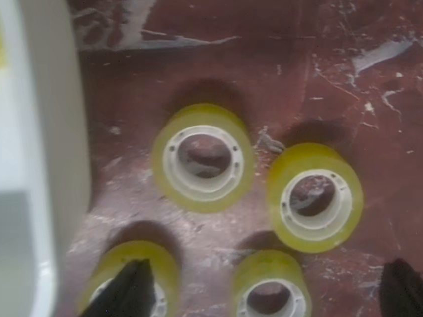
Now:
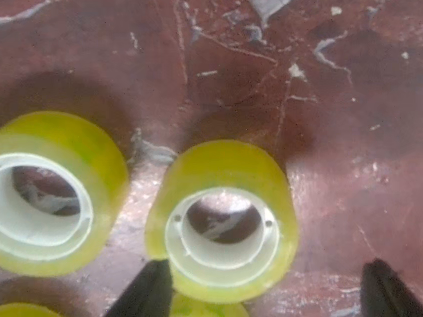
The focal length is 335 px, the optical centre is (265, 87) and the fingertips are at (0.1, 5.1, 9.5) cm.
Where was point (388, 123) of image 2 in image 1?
[417, 150]
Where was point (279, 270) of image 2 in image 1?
[346, 233]
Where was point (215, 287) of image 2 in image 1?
[302, 239]
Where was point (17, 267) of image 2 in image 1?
[182, 202]
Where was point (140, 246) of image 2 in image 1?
[254, 205]
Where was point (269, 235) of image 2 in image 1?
[340, 211]
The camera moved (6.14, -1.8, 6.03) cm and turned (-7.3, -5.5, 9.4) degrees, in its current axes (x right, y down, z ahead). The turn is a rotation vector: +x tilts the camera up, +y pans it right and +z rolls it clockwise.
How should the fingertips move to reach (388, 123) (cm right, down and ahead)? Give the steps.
Match in image 1: (417, 150)
Lens distortion: small
Without the rotation = (417, 150) rotated by (7.3, 5.5, -9.4) degrees = (461, 80)
Parallax in x = 461 − 388 = 73 px
Pixels from centre = 461 − 265 = 196 px
Depth = (focal length × move right − pixels from centre × move ahead) ÷ parallax = (335 × 6.14 − 196 × 6.03) ÷ 73 = (2056.9 − 1181.88) ÷ 73 = 875.02 ÷ 73 = 12.0 cm
Right of the camera = (x − centre x) × depth ÷ focal length = (388 − 265) × 12.0 ÷ 335 = 4.4 cm
Down from the camera = (y − centre y) × depth ÷ focal length = (123 − 87) × 12.0 ÷ 335 = 1.3 cm
From the fingertips = (right, down, depth) − fingertips = (4.4, 1.3, 12.0) − (0.1, 5.1, 9.5) = (4.3, -3.8, 2.5) cm
Would closing now pinch that exact spot? no
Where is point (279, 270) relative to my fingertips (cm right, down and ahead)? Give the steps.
Match in image 1: (346, 233)
Lens distortion: small
Without the rotation = (346, 233) rotated by (7.3, 5.5, -9.4) degrees = (396, 171)
Parallax in x = 396 − 279 = 117 px
Pixels from centre = 396 − 265 = 131 px
Depth = (focal length × move right − pixels from centre × move ahead) ÷ parallax = (335 × 6.14 − 131 × 6.03) ÷ 117 = (2056.9 − 789.93) ÷ 117 = 1266.97 ÷ 117 = 10.8 cm
Right of the camera ≈ 0.5 cm
Down from the camera ≈ 5.5 cm
From the fingertips = (right, down, depth) − fingertips = (0.5, 5.5, 10.8) − (0.1, 5.1, 9.5) = (0.4, 0.4, 1.3) cm
Would closing now pinch that exact spot? maybe
